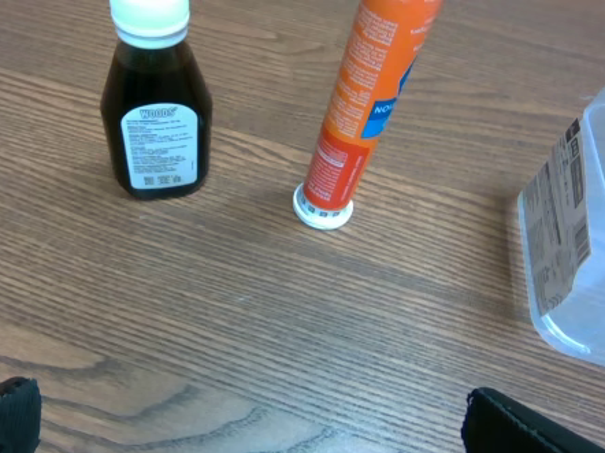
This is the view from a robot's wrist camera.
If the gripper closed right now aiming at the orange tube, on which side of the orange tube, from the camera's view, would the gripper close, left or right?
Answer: left
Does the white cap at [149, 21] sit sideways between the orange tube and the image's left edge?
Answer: yes
